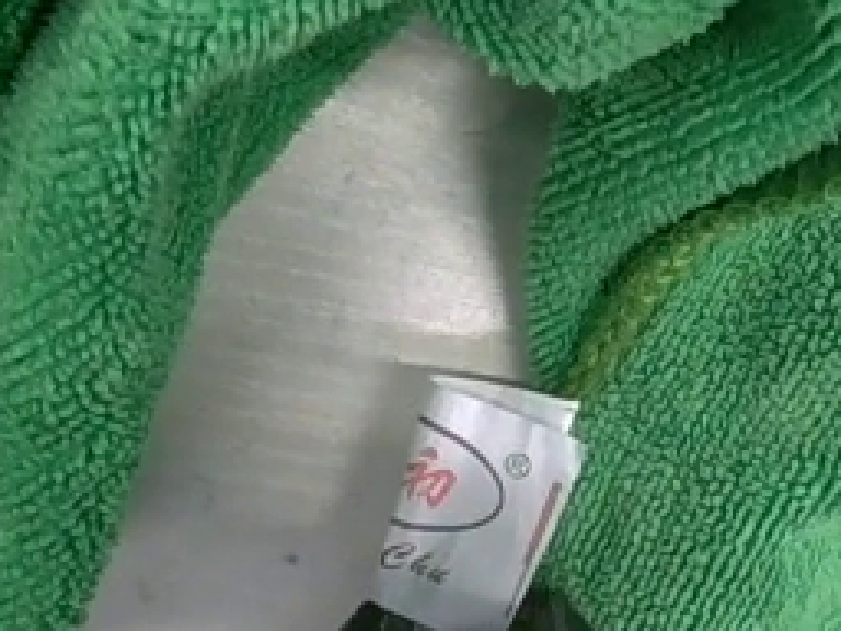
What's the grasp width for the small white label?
about 1.7 centimetres
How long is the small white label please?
about 2.9 centimetres
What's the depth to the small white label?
about 14.1 centimetres
